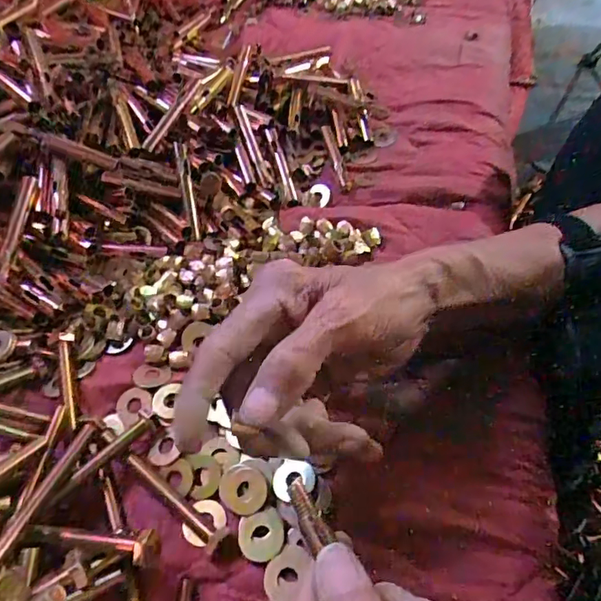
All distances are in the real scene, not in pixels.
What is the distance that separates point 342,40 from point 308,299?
464 mm

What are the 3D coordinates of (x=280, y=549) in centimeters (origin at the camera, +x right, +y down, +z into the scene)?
(-1.1, 13.3, 26.9)

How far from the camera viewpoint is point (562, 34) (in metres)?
1.52

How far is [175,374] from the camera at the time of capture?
339 mm

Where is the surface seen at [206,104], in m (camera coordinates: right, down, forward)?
(-0.081, -0.170, 0.438)

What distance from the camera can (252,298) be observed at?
9.79 inches

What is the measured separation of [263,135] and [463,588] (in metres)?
0.39

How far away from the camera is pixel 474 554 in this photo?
0.27 meters

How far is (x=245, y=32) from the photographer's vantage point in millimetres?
643

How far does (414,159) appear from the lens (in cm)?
46.9

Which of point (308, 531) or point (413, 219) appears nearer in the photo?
point (308, 531)

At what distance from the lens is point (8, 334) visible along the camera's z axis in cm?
34.8

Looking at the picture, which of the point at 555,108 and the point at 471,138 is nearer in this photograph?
the point at 471,138

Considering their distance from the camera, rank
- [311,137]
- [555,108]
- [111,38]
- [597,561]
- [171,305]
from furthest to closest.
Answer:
[555,108], [597,561], [111,38], [311,137], [171,305]

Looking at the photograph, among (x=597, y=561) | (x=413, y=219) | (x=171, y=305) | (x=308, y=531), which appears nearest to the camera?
(x=308, y=531)

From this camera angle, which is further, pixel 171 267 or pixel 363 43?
pixel 363 43

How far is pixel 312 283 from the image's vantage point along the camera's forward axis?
0.25 m

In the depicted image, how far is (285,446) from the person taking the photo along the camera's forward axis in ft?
0.77

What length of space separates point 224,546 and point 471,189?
340 millimetres

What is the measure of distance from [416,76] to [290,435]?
0.46 meters

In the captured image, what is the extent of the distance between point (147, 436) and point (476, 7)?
0.67m

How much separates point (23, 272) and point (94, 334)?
0.07 m

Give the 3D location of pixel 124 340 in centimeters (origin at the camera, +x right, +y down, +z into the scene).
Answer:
(-12.6, 2.9, 36.2)
